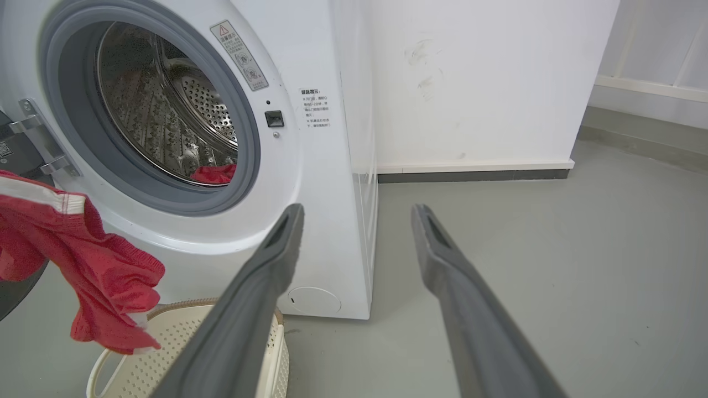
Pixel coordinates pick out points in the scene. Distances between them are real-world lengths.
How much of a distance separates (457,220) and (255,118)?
693mm

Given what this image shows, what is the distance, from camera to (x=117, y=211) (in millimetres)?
511

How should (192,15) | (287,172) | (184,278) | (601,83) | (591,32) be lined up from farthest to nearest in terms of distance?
1. (601,83)
2. (591,32)
3. (184,278)
4. (287,172)
5. (192,15)

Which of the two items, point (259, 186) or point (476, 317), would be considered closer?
point (476, 317)

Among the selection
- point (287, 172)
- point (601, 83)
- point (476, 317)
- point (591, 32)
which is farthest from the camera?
point (601, 83)

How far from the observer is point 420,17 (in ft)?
2.465

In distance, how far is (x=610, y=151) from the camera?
3.471 ft

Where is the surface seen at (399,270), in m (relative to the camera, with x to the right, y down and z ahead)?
(0.128, 0.198, 0.721)

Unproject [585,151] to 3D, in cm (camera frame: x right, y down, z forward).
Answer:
(95.1, -17.6, 107.7)

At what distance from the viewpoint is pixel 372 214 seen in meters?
0.691

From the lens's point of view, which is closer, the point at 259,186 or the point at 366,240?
the point at 259,186

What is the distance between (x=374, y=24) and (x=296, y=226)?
83.9 centimetres

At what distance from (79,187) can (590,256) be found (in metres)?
1.141

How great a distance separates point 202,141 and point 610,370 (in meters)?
1.079

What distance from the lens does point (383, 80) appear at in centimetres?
86.0

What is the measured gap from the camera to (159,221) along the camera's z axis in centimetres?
51.4

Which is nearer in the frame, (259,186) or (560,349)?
(259,186)

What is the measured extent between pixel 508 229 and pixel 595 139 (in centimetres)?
75.8

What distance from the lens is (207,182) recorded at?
0.577m

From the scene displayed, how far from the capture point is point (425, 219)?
0.332 feet

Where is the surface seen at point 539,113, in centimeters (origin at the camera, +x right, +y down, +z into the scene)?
(59.4, -26.0, 84.7)

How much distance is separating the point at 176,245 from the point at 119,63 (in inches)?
14.38

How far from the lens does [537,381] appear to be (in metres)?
0.053
